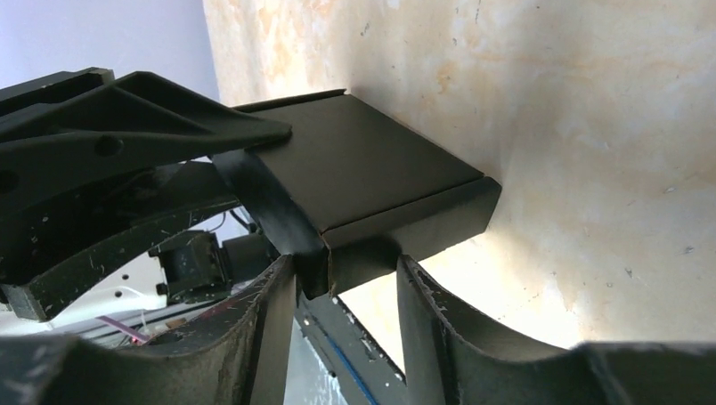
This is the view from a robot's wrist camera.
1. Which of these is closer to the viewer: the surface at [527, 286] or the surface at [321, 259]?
surface at [321, 259]
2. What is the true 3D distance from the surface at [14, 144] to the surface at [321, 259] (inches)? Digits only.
4.1
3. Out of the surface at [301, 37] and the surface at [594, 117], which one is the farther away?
surface at [301, 37]
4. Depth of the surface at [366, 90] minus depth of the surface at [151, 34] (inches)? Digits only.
-15.6
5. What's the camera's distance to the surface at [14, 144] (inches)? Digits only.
4.7
